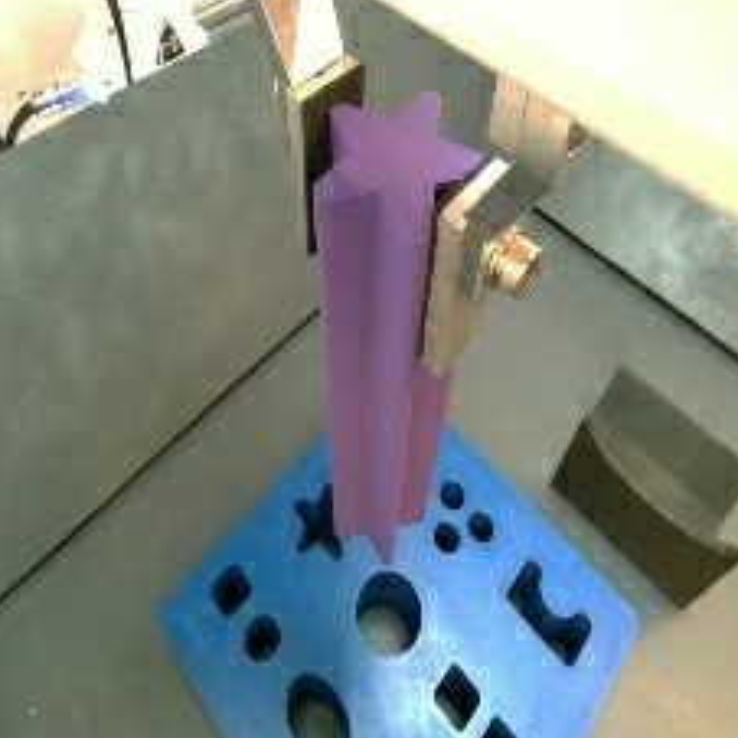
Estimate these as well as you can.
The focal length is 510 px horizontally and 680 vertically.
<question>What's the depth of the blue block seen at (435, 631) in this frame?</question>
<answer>Approx. 12.9 inches.</answer>
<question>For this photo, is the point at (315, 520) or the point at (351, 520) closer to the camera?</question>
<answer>The point at (351, 520).</answer>
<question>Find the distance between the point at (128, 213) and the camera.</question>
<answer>Approx. 16.0 inches.</answer>
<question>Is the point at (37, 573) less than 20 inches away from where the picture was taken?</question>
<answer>Yep.</answer>
